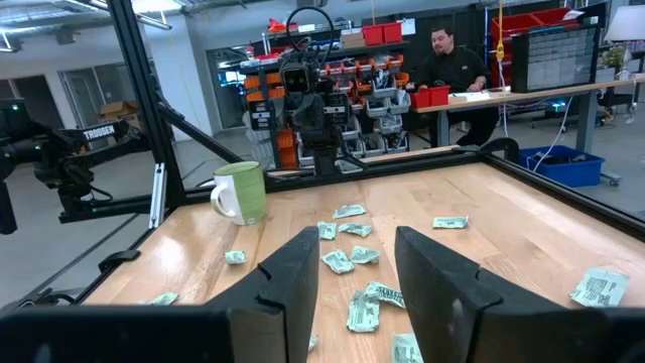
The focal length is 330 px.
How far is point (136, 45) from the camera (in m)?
0.661
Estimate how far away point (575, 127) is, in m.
3.006
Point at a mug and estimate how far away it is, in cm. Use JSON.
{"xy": [240, 192], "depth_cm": 56.9}
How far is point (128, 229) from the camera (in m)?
2.942
